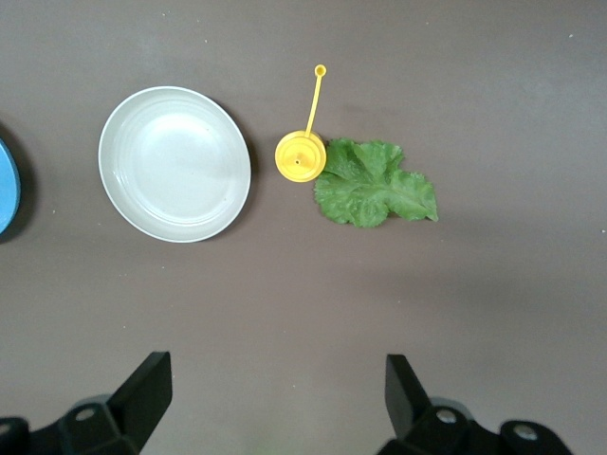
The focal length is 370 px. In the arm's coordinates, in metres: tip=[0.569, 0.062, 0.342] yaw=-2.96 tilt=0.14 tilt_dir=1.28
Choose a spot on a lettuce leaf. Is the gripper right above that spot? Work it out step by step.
Lettuce leaf: at (374, 182)
Going straight down, the gripper lands at: (311, 212)
Offset right in the image ≈ 0.082 m
Offset up in the image ≈ 0.041 m
Image right, in the arm's axes = (cos(yaw), sin(yaw)) = (cos(-2.96), sin(-2.96)) = (-0.984, -0.181)
Image up, in the arm's axes = (-sin(yaw), cos(yaw)) = (0.181, -0.984)
Move = offset right × image right + offset up × image up = 0.082 × (-0.984, -0.181) + 0.041 × (0.181, -0.984) = (-0.073, -0.055) m
Target = tip + move = (0.569, 0.062) + (-0.073, -0.055) = (0.496, 0.007) m
Distance to move = √((-0.073)² + (-0.055)²) = 0.091 m
Lined up (within 0.02 m)? 0.091 ≥ 0.02, so no
